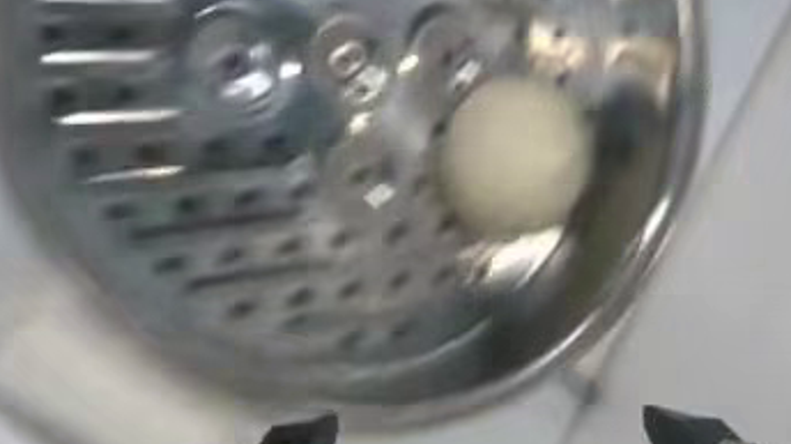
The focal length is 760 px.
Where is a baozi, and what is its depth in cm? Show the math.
Location: (518, 146)
Edge pixels: (515, 77), (515, 233)
Apparent span = 233 - 77 = 156 px
Real span ≈ 7.3 cm
Distance = focal length * real span / apparent span = 760 * 7.3 / 156 = 35.6 cm
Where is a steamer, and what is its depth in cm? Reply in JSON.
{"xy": [182, 93], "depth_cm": 30.3}
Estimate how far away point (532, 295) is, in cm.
35.8
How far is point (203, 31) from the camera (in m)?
0.306
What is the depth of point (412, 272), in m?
0.358
